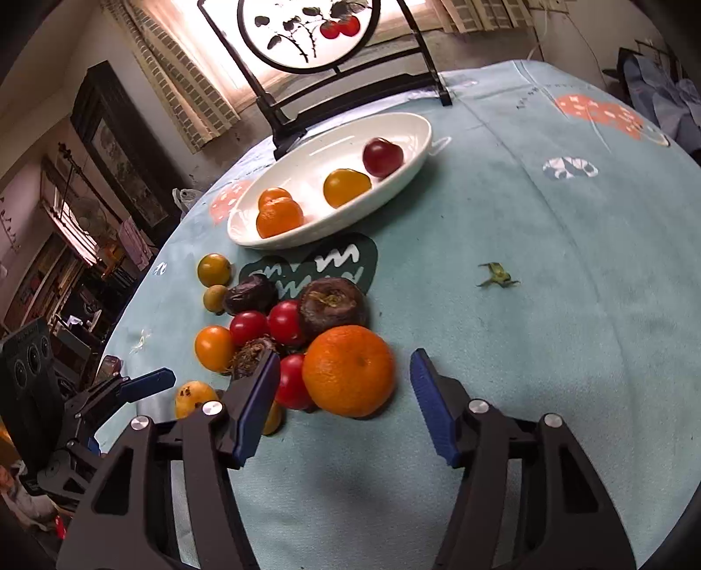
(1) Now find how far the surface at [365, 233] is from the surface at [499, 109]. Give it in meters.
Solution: 0.262 meters
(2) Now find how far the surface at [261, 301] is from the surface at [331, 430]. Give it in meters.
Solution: 0.116 meters
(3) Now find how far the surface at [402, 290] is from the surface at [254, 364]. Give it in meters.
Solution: 0.104 meters
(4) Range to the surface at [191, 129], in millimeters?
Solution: 926 millimeters
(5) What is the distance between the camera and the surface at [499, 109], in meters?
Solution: 0.252 meters
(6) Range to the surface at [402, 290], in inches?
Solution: 6.5 inches
